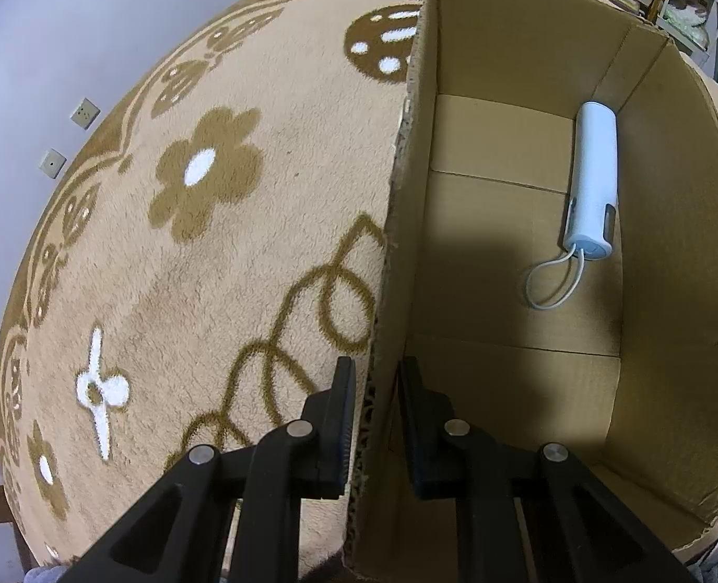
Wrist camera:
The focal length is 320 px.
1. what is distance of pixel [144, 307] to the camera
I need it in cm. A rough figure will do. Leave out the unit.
20
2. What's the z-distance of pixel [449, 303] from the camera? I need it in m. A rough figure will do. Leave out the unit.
0.17
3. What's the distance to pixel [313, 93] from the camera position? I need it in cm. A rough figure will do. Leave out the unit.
21
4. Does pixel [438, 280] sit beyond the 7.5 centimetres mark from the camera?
Yes.
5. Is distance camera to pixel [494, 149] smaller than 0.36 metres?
Yes.
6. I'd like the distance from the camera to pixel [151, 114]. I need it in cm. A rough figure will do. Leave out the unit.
27
